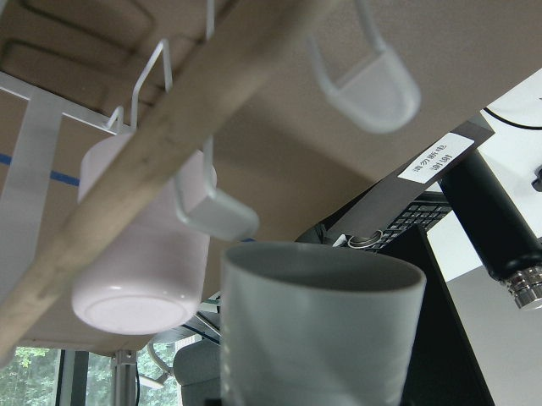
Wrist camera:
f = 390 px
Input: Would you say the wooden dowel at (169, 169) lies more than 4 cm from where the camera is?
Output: yep
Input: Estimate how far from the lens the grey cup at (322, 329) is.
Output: about 11.5 cm
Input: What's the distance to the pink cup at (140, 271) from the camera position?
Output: about 16.2 cm
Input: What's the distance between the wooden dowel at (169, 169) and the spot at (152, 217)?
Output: about 8.6 cm
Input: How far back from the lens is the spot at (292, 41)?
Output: about 7.4 cm
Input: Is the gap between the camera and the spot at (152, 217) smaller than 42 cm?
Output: yep
